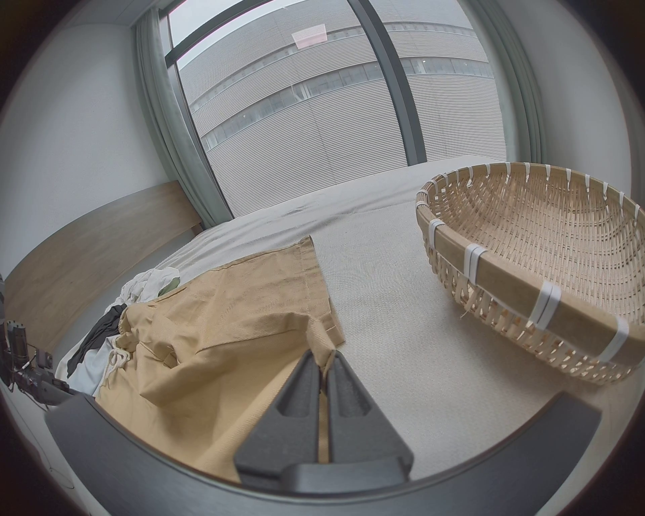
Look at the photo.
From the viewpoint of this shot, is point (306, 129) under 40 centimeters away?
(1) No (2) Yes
1
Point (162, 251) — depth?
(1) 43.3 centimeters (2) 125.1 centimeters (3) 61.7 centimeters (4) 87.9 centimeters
4
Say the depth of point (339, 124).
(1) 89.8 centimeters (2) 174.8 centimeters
1
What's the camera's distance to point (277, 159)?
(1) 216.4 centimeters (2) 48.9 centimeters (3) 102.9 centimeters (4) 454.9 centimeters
3
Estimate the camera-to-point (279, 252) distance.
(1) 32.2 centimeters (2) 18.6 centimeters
1
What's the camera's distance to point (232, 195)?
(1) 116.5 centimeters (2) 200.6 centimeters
1
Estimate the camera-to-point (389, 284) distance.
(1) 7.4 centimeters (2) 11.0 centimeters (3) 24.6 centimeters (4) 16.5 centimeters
4
